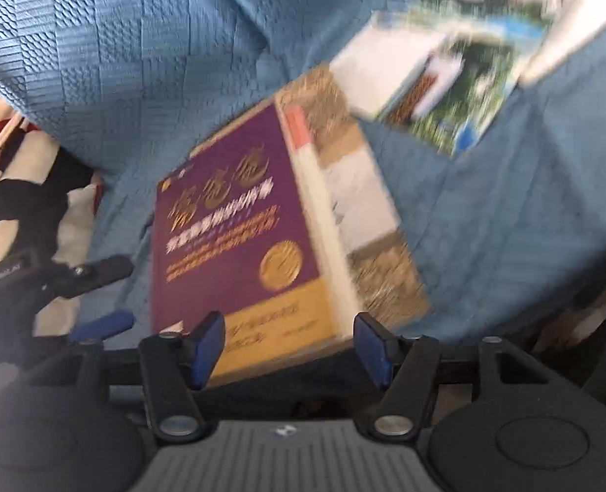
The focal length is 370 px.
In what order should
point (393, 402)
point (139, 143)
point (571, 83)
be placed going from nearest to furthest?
point (393, 402)
point (571, 83)
point (139, 143)

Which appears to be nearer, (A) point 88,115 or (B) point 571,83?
(B) point 571,83

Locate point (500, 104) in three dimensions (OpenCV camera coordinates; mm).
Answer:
(150, -106, 231)

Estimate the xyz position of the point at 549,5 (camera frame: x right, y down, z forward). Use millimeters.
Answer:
(242, -230, 233)

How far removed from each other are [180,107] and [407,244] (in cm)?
30.9

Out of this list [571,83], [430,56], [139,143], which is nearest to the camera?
[571,83]

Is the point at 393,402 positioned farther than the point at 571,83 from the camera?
No

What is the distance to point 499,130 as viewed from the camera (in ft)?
0.738

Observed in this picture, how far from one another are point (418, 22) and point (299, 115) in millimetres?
175

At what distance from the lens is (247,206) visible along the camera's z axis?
0.289 m

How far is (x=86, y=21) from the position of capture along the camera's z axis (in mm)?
289

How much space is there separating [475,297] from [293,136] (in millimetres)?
197

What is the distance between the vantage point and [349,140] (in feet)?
0.945

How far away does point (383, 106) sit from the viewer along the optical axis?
29.8 cm

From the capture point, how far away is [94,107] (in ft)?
1.196

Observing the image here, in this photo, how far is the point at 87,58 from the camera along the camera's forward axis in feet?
1.054

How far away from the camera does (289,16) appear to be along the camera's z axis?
1.176 feet

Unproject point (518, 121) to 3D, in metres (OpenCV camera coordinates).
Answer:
(0.156, -0.089, 0.219)

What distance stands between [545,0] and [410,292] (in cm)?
32.1

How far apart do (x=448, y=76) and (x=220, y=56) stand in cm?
24.2

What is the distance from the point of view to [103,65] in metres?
0.333

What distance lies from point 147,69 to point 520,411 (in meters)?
0.431

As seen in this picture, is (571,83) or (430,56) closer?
(571,83)
